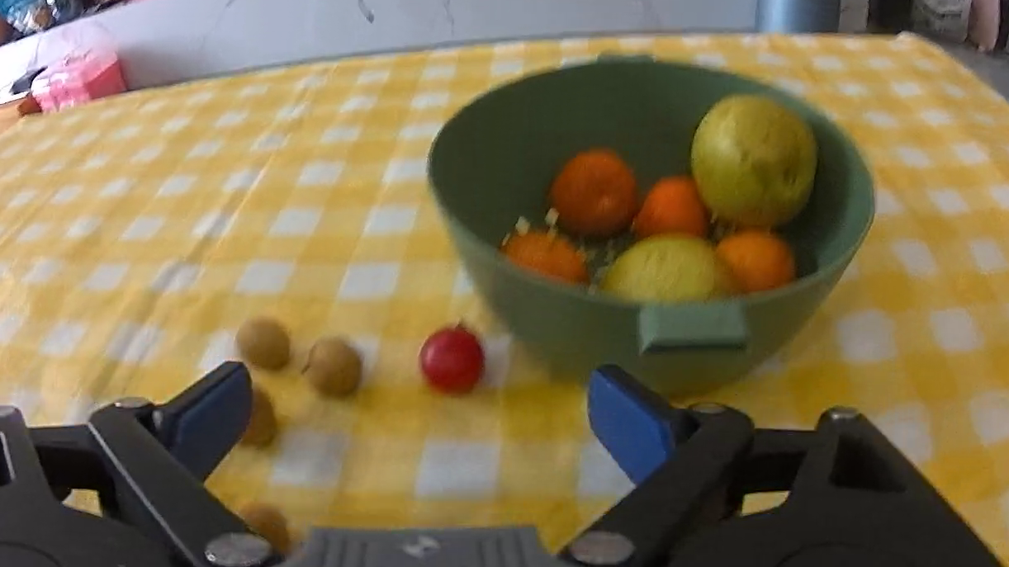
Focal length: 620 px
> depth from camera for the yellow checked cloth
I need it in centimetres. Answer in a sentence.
The image puts the yellow checked cloth at a depth of 43.8 cm.
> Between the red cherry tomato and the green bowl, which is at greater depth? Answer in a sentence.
Of the two, the red cherry tomato and the green bowl, the farther is the red cherry tomato.
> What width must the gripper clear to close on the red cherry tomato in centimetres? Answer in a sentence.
The span of the red cherry tomato from edge to edge is 2.9 cm.
